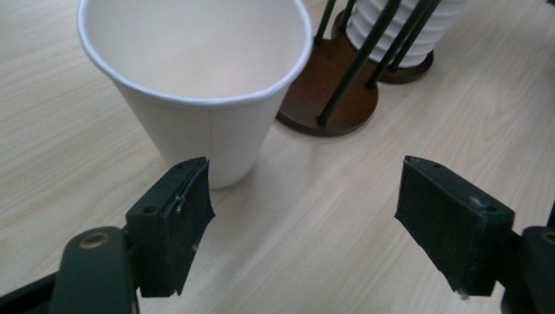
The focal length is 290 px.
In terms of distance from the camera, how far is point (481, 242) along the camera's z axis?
0.218 feet

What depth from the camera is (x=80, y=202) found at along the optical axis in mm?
171

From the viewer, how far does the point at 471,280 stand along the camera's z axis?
70 millimetres

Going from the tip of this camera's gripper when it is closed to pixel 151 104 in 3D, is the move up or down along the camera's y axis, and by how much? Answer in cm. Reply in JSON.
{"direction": "up", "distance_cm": 2.7}

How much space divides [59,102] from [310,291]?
0.700ft

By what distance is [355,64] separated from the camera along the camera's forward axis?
16.1cm

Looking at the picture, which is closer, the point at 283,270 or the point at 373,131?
the point at 283,270

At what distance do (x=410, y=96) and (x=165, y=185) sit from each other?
0.256 meters

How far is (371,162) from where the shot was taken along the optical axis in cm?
22.5

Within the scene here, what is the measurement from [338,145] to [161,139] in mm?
139

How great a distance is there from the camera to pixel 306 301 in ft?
0.555

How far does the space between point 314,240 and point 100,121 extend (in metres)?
0.170

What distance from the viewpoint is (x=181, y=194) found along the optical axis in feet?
0.254

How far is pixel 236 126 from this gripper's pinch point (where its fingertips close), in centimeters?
3.3

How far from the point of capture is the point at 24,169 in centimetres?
17.4

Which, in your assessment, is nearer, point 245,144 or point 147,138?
point 245,144

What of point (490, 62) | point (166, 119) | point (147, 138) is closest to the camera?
point (166, 119)

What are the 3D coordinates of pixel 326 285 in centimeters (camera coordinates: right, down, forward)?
(3.0, 8.0, 17.6)

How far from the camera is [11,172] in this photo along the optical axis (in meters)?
0.172

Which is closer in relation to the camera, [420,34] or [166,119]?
[166,119]

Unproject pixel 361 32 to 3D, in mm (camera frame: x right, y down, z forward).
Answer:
(76, -114, 257)

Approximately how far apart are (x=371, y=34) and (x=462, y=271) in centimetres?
11.6

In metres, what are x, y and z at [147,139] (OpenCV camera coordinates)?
(-0.091, -0.013, 0.198)

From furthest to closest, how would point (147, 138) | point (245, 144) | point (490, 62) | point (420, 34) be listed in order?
point (490, 62)
point (420, 34)
point (147, 138)
point (245, 144)

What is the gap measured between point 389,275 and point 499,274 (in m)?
0.129

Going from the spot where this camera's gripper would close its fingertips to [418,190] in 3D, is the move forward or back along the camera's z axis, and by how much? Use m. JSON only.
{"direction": "back", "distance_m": 0.025}

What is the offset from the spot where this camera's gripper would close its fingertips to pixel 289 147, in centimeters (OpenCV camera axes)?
(0.0, -1.5, 10.4)
